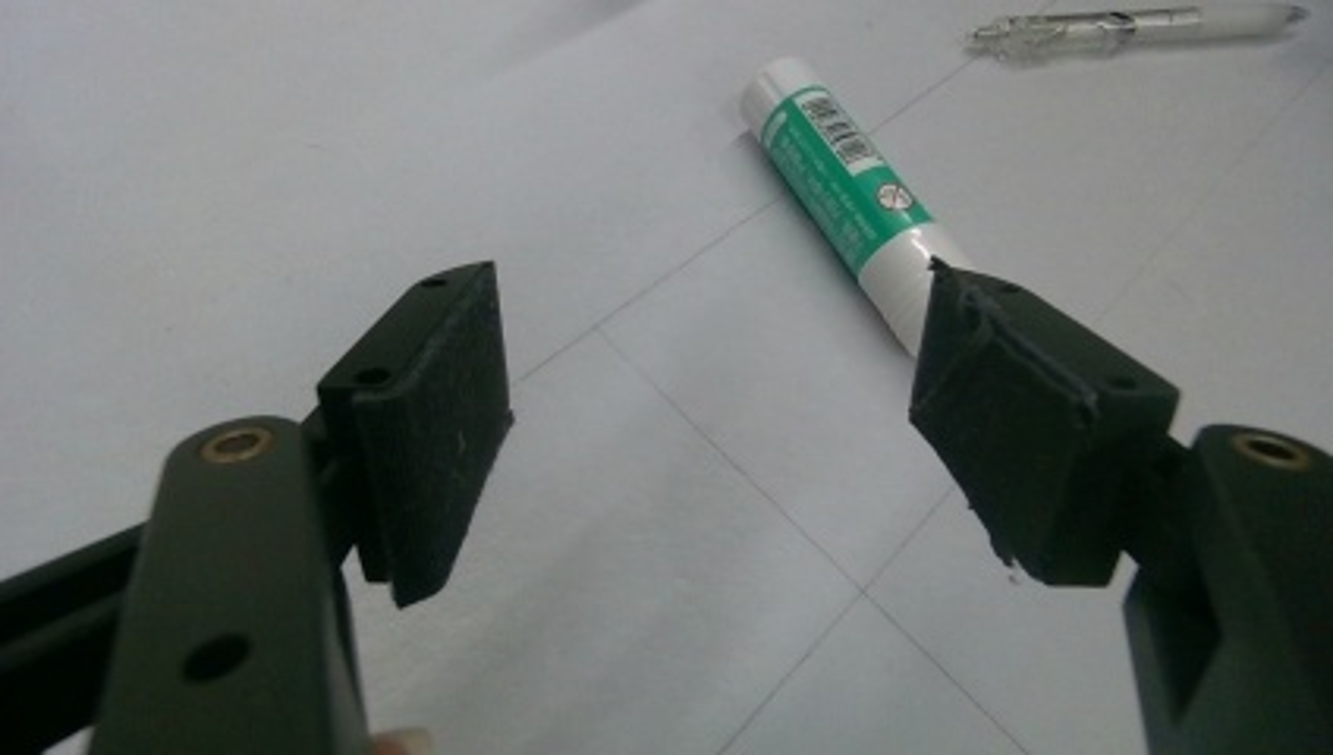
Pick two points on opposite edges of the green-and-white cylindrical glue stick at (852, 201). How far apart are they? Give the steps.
Physical span ≈ 2.3 cm
Edge pixels: (821, 225), (892, 172)
Span in the image = sqrt((892 - 821)^2 + (225 - 172)^2) = 89 px
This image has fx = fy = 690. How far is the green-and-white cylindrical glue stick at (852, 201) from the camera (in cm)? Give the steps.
Distance = focal length * physical span / span in the image = 690 * 2.3 / 89 = 17.8 cm
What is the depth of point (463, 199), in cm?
19.8
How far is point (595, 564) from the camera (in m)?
0.151
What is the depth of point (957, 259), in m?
0.174
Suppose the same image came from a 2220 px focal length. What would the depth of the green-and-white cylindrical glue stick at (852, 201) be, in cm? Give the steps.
Distance = focal length * physical span / span in the image = 2220 * 2.3 / 89 = 57.4 cm
